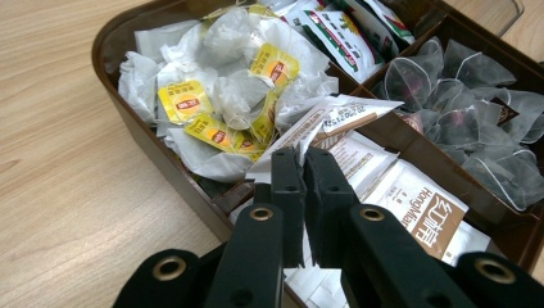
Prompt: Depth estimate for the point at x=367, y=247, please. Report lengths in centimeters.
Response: Depth: 6.0 centimeters.

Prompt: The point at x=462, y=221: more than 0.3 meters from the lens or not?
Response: no

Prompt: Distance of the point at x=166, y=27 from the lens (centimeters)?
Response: Somewhere near 19.0 centimeters.

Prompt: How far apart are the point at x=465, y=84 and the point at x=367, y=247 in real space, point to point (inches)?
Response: Looks like 8.7 inches.

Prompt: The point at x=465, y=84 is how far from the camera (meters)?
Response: Approximately 0.219 meters.

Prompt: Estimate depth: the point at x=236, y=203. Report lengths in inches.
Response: The depth is 6.0 inches.

